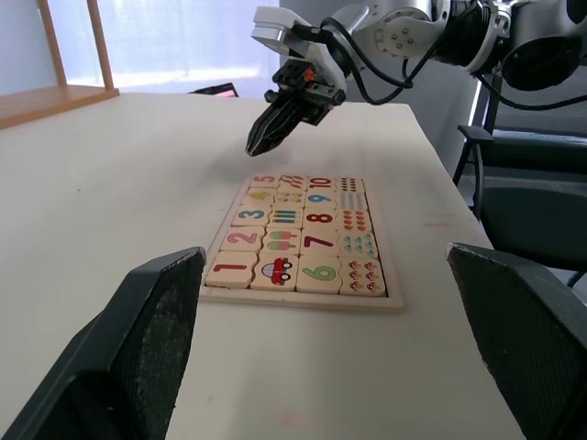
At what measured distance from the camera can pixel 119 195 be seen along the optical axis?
0.339 m

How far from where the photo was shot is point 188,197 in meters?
0.338

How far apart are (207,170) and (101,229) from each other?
14.3cm

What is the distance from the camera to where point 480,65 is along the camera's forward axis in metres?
0.373

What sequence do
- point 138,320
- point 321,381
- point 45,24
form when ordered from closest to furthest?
point 138,320 → point 321,381 → point 45,24

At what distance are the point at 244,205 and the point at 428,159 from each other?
0.251 meters

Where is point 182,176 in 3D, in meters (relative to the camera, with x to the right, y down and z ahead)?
(-0.117, -0.045, 0.382)

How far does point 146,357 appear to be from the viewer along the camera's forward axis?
0.064 metres

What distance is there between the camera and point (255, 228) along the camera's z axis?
0.283 metres

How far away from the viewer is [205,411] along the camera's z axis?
0.156 meters

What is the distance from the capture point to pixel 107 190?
1.143 feet

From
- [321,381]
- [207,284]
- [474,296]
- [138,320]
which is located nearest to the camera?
[138,320]

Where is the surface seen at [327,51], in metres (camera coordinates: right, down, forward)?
(0.033, -0.161, 0.345)

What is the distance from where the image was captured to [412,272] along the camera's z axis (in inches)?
9.64

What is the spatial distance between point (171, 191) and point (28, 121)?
1.265 feet

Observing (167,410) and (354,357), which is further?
(354,357)

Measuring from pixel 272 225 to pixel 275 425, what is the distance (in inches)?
6.25

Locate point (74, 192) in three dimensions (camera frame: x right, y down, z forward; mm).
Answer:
(-208, -26, 342)

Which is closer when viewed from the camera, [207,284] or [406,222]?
[207,284]

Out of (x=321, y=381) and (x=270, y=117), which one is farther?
(x=270, y=117)

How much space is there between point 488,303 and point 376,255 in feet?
0.575

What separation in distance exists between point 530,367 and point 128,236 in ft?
0.889

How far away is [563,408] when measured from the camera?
0.060 metres
